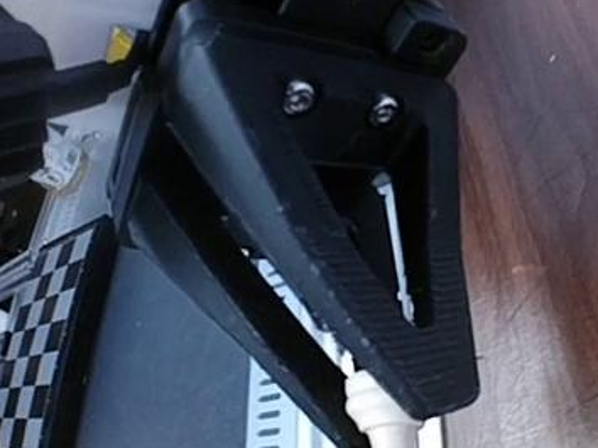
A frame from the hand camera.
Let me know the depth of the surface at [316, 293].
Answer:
Approx. 9.4 cm
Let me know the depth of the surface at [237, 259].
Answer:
Approx. 11.7 cm
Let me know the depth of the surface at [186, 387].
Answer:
Approx. 39.2 cm
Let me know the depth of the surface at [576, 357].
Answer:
Approx. 23.5 cm
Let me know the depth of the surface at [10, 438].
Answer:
Approx. 47.1 cm
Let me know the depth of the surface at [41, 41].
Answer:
Approx. 9.6 cm
